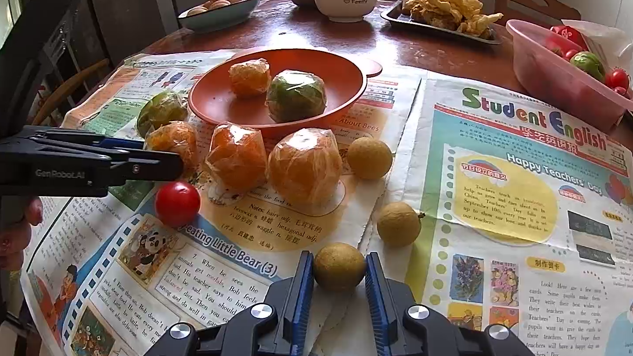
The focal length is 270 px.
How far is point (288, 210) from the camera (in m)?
0.155
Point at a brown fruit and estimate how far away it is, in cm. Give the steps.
Pixel: (339, 266)
Edge pixels: (339, 242), (339, 292)
Span in pixels = 292 − 242 = 50 px
True span ≈ 2.2 cm
Depth = focal length × true span / span in pixels = 270 × 2.2 / 50 = 11.9 cm
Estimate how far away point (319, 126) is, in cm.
18.4
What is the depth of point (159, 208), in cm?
13.5
